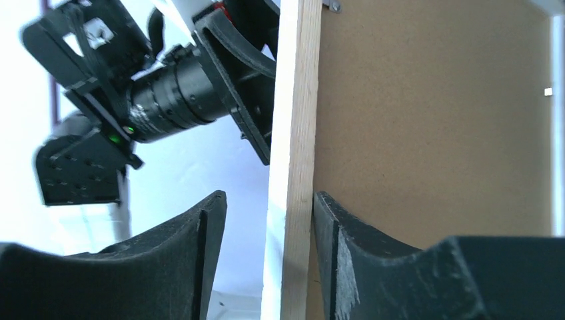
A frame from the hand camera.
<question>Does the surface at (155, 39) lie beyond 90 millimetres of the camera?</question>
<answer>Yes.</answer>
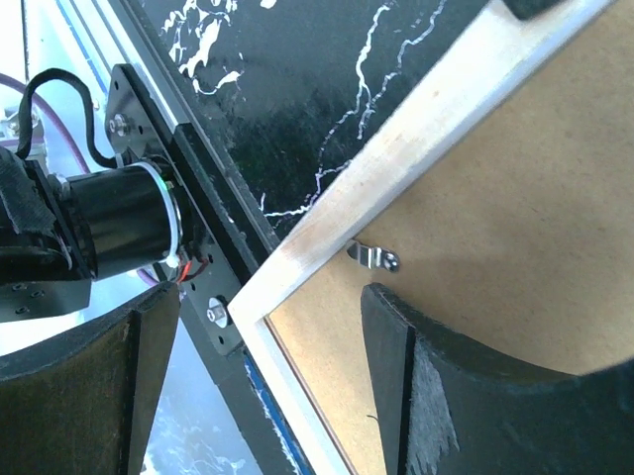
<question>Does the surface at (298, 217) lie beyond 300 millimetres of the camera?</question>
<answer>No.</answer>
